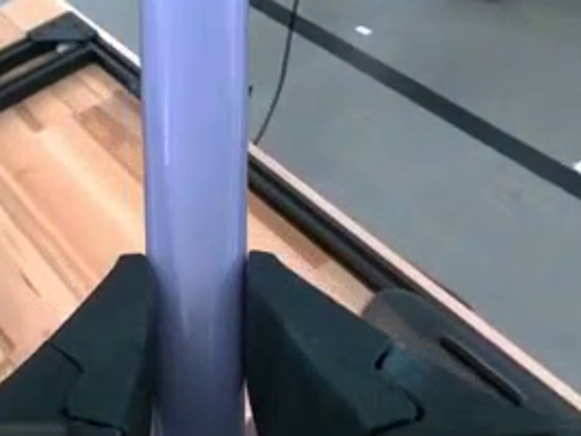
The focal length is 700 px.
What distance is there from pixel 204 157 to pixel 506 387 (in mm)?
389

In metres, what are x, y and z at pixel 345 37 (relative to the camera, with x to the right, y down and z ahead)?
(0.157, -0.533, 2.124)

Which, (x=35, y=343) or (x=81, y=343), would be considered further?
(x=35, y=343)

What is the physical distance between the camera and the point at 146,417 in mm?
88

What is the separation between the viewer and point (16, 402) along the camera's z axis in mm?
60

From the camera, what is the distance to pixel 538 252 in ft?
5.44

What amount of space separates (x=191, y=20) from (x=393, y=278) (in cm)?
47.6

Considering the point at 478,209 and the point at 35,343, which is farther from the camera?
the point at 478,209

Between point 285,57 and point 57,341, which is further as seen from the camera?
point 285,57

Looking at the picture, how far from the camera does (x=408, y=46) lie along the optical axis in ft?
6.89

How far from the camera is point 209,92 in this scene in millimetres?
96

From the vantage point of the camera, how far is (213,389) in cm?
9.9

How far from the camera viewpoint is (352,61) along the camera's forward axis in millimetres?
2057

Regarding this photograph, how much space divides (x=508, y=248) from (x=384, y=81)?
594 millimetres

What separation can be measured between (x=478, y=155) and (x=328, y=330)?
5.954ft

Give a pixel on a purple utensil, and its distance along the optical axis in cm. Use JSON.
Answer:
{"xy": [191, 200], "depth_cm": 9.8}

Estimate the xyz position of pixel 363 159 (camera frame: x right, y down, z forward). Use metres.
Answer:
(0.170, -0.148, 1.814)

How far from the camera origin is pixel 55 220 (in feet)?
1.97
